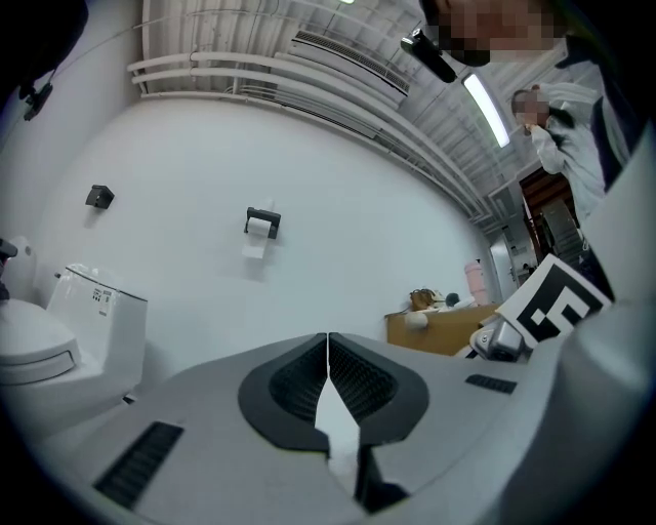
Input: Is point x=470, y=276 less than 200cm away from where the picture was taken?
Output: Yes.
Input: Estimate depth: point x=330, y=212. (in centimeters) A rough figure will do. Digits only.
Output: 102
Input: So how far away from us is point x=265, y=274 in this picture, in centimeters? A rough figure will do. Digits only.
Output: 71
